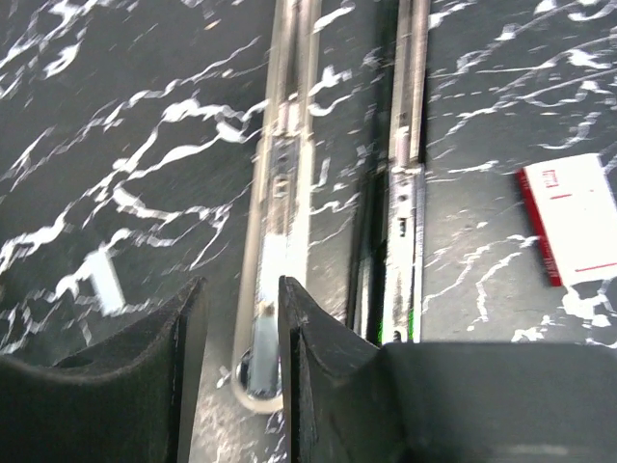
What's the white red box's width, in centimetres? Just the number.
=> 4.4
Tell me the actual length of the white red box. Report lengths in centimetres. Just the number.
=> 6.8
